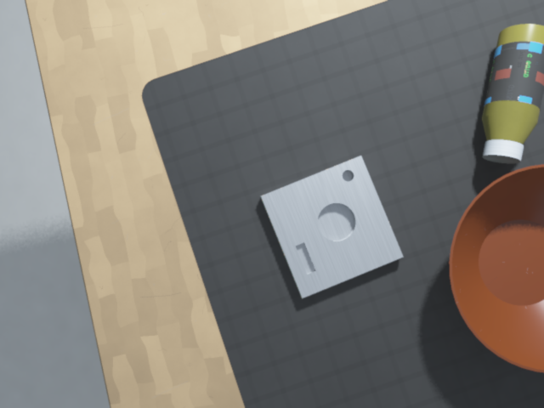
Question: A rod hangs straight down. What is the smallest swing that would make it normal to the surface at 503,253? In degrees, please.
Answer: 0

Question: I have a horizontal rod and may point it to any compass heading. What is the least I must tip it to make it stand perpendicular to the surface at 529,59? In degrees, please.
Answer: 81

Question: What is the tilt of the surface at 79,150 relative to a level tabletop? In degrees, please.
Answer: 0

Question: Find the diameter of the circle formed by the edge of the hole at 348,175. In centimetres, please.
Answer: 1

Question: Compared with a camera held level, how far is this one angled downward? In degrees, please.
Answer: 88

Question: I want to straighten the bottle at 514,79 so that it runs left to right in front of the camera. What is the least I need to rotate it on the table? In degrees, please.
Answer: 78

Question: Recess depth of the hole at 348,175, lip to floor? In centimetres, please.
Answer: 1

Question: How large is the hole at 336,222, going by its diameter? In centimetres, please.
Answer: 3

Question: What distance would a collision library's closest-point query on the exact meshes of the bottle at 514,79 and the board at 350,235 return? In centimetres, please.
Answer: 10

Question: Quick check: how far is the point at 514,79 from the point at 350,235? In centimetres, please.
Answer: 19

